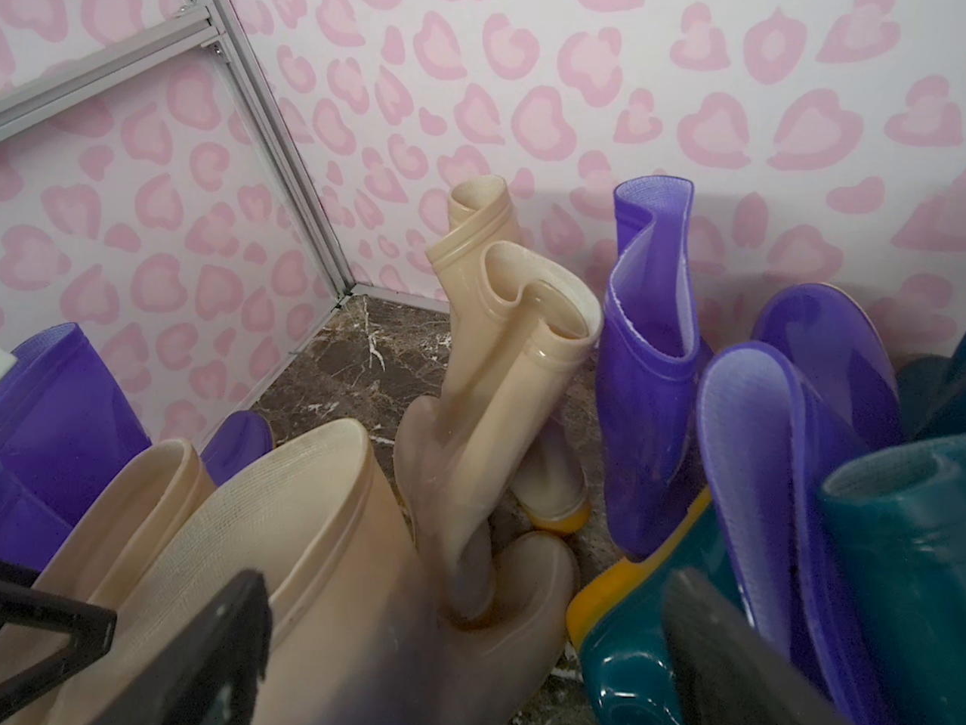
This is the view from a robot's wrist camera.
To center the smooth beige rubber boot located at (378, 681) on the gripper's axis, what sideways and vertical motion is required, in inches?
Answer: 1.6 in to the left, then 6.6 in down
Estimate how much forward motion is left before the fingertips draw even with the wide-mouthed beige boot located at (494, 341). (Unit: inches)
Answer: 8.9 in
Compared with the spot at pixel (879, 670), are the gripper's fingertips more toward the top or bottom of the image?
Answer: top
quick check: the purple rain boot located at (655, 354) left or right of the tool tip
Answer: right
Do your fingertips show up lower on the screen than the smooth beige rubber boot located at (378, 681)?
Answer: no
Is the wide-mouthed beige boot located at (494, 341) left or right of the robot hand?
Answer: right
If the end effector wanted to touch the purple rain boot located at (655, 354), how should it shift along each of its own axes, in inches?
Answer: 3.5 in to the right, then 1.4 in down, then 5.5 in forward
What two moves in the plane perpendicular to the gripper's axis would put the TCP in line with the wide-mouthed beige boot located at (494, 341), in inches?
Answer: 0.8 in to the right, then 3.1 in down
